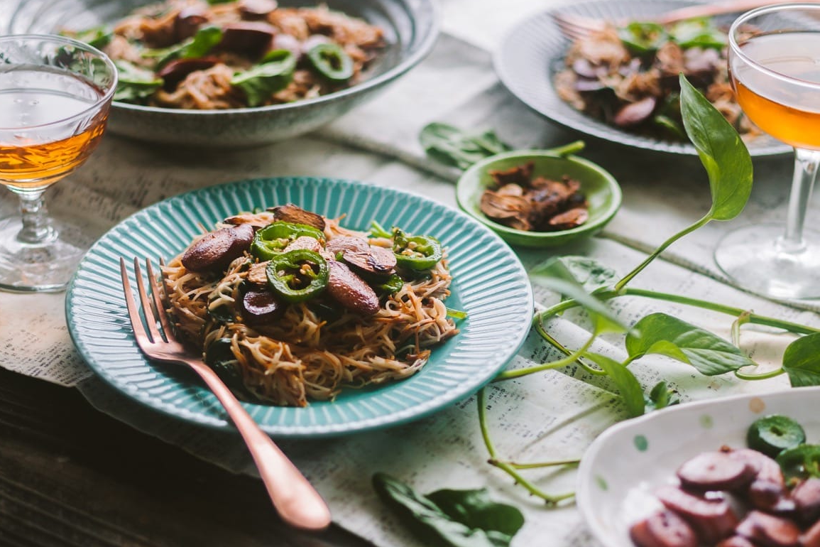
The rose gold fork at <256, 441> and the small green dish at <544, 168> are 0.286 metres apart.
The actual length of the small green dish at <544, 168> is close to 0.085 metres.
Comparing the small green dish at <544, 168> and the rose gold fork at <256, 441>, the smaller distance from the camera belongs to the rose gold fork.
